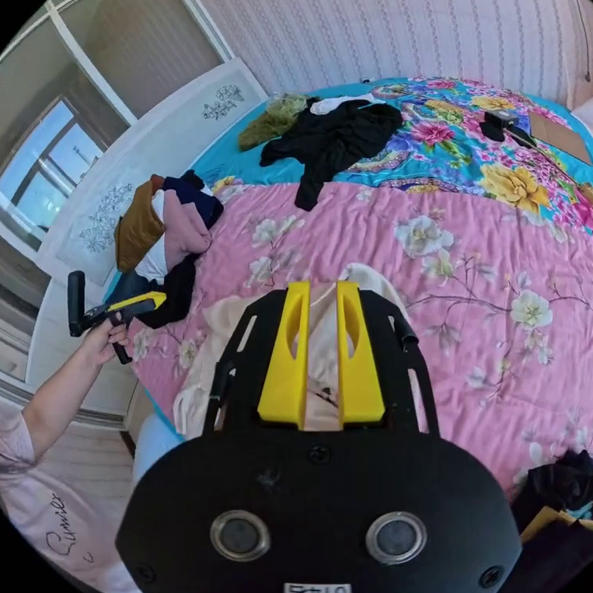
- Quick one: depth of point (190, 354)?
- It's roughly 52.5 cm from the lens.
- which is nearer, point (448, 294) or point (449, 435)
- That's point (449, 435).
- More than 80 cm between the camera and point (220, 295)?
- no
